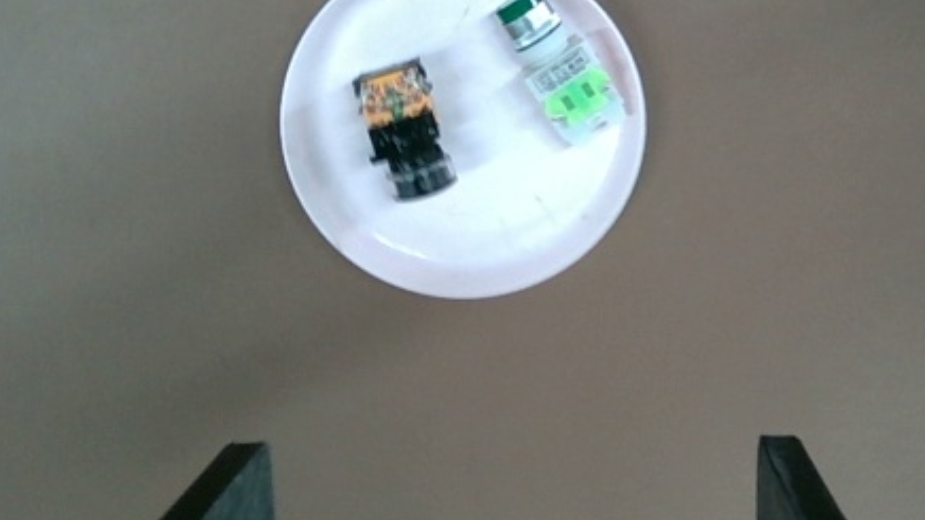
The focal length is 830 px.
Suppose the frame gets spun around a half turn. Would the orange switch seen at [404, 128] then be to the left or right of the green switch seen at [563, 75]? Right
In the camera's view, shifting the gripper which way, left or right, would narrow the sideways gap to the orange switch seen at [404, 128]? Left
